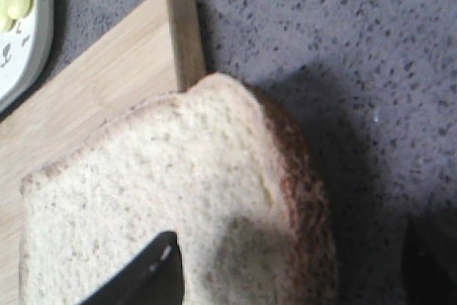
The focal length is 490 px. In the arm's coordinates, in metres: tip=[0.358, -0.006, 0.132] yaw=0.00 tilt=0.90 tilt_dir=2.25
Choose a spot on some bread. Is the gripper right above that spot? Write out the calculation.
Bread: at (207, 163)
Going straight down, the gripper lands at: (299, 262)
Offset right in the picture: about -0.030 m
Offset up in the picture: about 0.029 m
Picture right, in the arm's axes = (cos(yaw), sin(yaw)) = (cos(0.00), sin(0.00)) = (1.000, 0.000)
Picture up, in the arm's axes = (-sin(yaw), cos(yaw)) = (0.000, 1.000)
Move = offset right * picture right + offset up * picture up = -0.030 * (1.000, 0.000) + 0.029 * (0.000, 1.000) = (-0.030, 0.029) m
Goal = tip + move = (0.358, -0.006) + (-0.030, 0.029) = (0.328, 0.023) m
Distance to move = sqrt((-0.030)^2 + 0.029^2) = 0.042 m
Lined up (within 0.02 m)? 0.042 >= 0.02, so no
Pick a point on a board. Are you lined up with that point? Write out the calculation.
Board: at (149, 54)
Going straight down, the gripper lands at: (299, 262)
Offset right in the picture: about -0.084 m
Offset up in the picture: about 0.085 m
Picture right, in the arm's axes = (cos(yaw), sin(yaw)) = (cos(0.00), sin(0.00)) = (1.000, 0.000)
Picture up, in the arm's axes = (-sin(yaw), cos(yaw)) = (0.000, 1.000)
Move = offset right * picture right + offset up * picture up = -0.084 * (1.000, 0.000) + 0.085 * (0.000, 1.000) = (-0.084, 0.085) m
Goal = tip + move = (0.358, -0.006) + (-0.084, 0.085) = (0.274, 0.079) m
Distance to move = sqrt((-0.084)^2 + 0.085^2) = 0.120 m
Lined up (within 0.02 m)? 0.120 >= 0.02, so no
